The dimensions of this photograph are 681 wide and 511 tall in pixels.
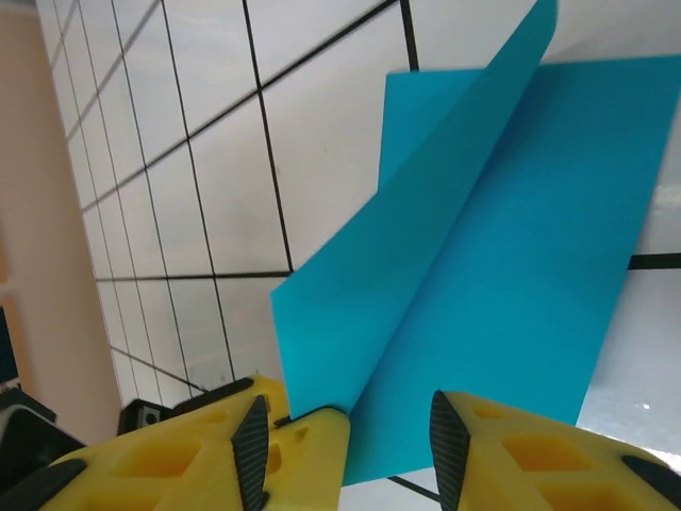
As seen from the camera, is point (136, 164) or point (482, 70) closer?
point (482, 70)

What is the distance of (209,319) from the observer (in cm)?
32.8

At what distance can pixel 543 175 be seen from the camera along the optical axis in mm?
125

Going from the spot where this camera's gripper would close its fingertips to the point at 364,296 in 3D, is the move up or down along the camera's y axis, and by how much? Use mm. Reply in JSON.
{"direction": "up", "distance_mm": 22}

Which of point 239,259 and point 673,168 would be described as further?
point 239,259

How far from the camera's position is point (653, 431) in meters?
0.115

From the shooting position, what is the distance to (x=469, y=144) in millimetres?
129

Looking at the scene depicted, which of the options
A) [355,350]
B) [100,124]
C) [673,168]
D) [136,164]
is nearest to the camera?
[673,168]

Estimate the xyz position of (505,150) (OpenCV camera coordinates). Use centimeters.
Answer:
(5.2, -3.4, 13.1)

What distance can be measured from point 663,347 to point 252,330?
222mm

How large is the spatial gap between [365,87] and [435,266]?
77mm

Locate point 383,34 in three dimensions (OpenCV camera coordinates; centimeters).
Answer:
(1.6, -8.5, 15.8)

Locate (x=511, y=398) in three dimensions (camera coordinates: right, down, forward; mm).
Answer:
(59, 48, 143)

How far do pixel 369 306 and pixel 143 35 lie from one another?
30.8 cm

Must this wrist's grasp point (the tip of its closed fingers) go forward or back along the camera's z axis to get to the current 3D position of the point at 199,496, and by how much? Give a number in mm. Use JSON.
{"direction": "back", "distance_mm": 37}

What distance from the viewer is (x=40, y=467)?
0.442ft

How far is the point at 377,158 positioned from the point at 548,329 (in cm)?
9.0

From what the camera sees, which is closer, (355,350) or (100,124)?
(355,350)

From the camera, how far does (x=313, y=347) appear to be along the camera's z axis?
15.4cm

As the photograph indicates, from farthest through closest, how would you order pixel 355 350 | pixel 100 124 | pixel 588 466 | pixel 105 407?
pixel 105 407 → pixel 100 124 → pixel 355 350 → pixel 588 466

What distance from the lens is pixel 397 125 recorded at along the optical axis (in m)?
0.161

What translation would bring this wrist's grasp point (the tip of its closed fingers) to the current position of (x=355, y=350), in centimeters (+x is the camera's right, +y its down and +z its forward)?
(0.4, -0.1, 6.1)

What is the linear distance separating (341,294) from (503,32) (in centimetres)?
9.7

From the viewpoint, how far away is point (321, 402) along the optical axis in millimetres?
159

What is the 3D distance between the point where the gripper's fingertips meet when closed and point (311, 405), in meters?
0.070

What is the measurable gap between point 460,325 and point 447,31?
101 mm

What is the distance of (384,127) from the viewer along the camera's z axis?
165mm
